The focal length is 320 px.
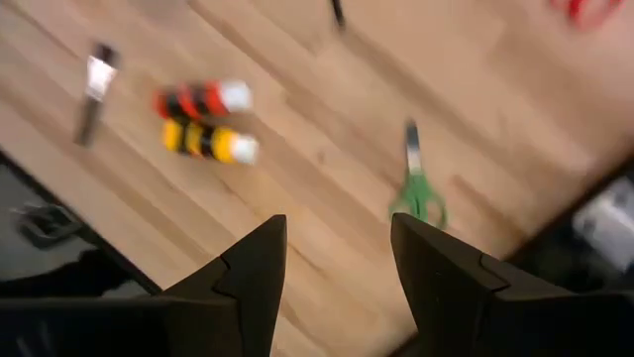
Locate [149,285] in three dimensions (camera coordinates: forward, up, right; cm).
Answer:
(43.1, -14.6, -22.3)

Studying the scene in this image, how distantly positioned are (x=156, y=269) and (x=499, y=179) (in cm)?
42.3

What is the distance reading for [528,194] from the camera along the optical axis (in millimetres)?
301

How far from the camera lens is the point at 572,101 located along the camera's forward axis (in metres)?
0.28

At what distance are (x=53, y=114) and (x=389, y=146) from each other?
419 mm

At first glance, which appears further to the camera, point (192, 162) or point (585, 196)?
point (192, 162)

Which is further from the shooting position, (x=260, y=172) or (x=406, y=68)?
(x=260, y=172)

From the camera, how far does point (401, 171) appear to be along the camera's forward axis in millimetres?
324

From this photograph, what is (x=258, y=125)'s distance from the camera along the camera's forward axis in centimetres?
34.7

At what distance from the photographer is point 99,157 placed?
40.6 cm

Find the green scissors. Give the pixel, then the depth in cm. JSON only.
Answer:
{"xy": [416, 183], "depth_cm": 32.1}

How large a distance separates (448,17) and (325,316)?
341mm

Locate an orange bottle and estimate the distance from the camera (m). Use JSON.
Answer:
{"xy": [220, 145], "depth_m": 0.330}

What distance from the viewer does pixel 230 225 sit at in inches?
15.13

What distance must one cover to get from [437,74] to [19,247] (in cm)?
53.9

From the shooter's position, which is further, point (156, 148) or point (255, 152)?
point (156, 148)

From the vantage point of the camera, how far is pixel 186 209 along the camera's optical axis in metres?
0.39

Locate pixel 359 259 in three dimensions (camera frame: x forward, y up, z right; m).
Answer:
(0.357, -0.091, 0.048)

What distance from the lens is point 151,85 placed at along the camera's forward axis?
36.6 cm
